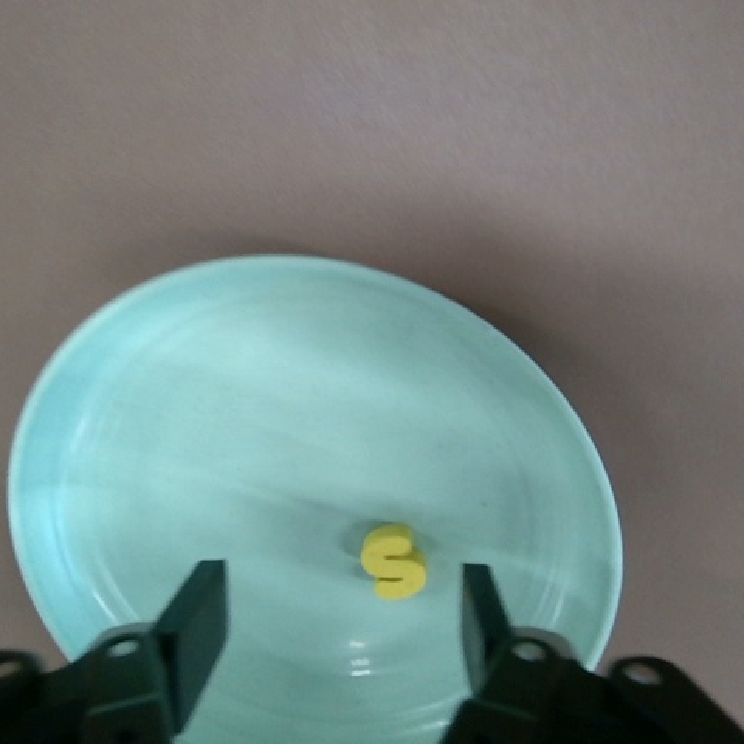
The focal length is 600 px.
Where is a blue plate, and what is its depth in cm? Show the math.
Position in the image: (253, 411)
Opposite edges: (10, 499), (613, 499)
Size in pixels = 613 − 10 = 603 px
Actual size ≈ 19.2 cm
Distance from the camera = focal length × actual size ÷ size in pixels = 600 × 19.2 ÷ 603 = 19.1 cm
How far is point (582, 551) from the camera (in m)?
0.189
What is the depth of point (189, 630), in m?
0.125
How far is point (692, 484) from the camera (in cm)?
19.4
